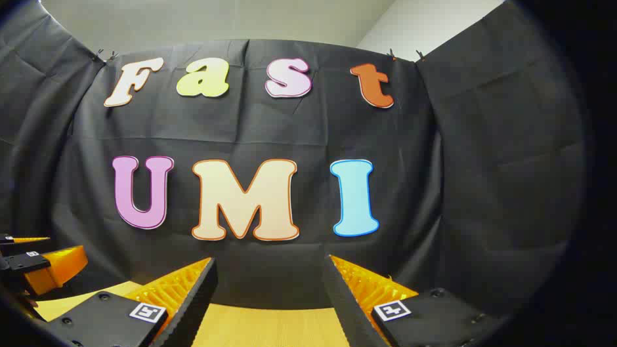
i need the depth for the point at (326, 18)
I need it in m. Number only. 1.299
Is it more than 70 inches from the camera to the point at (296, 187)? no
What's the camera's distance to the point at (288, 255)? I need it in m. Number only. 0.632
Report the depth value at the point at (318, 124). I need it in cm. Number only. 75.1
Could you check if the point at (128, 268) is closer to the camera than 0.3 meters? no
